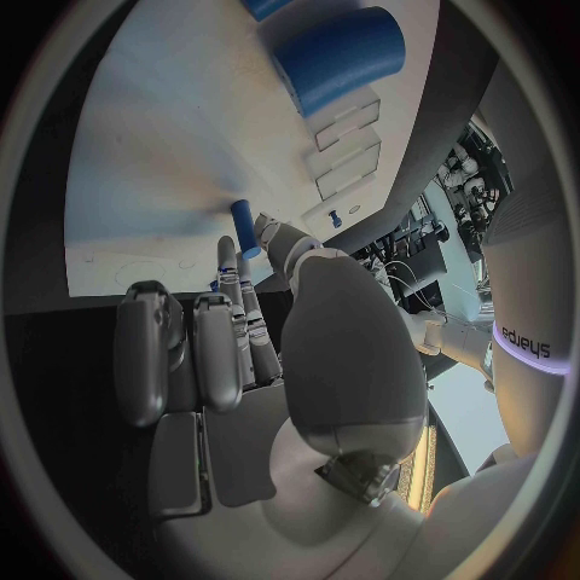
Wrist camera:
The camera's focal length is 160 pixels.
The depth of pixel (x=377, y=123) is 10.5 cm.
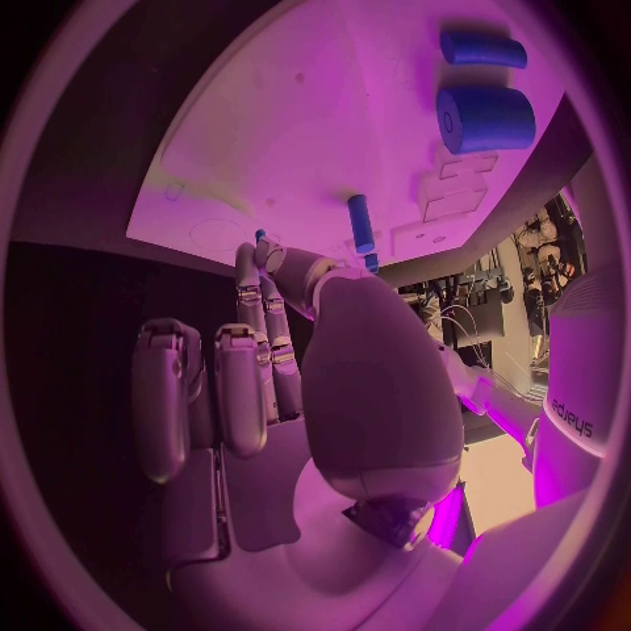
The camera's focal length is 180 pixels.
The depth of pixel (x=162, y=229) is 12.9 cm.
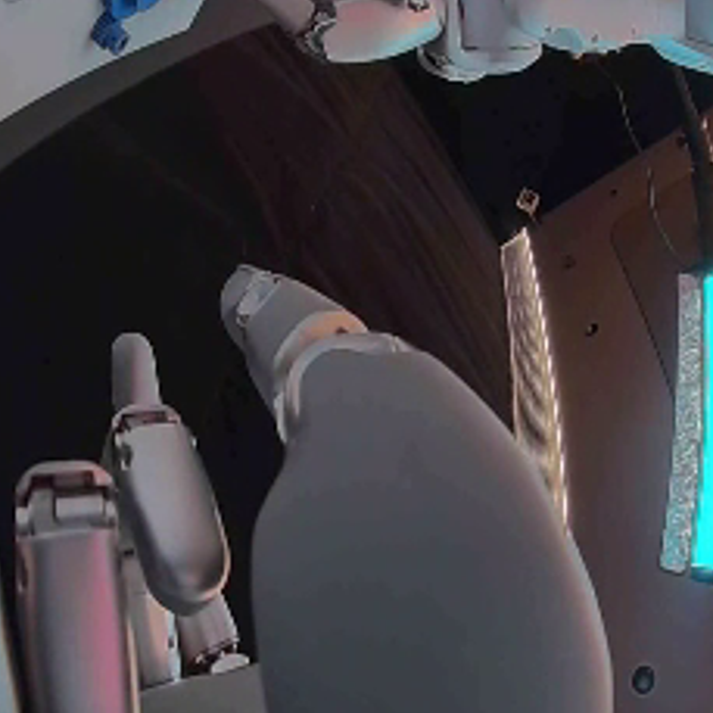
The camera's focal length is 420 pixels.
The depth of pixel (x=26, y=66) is 17.8 cm.
